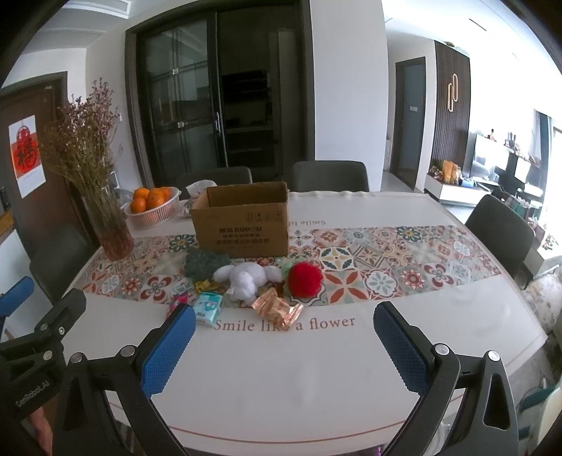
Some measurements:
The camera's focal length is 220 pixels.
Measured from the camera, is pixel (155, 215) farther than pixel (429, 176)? No.
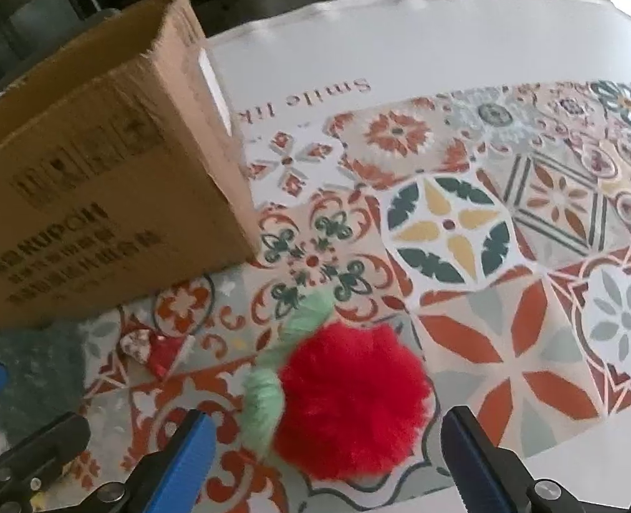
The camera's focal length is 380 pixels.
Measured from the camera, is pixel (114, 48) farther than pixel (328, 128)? No.
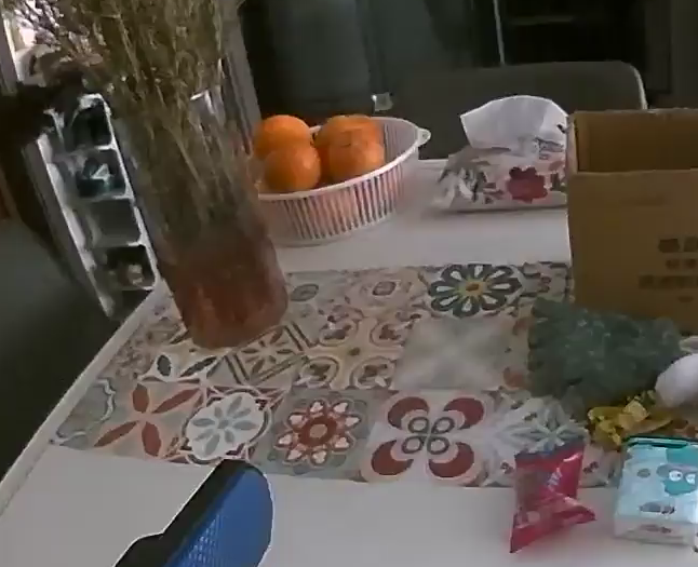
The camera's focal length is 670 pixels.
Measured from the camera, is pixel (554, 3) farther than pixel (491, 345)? Yes.
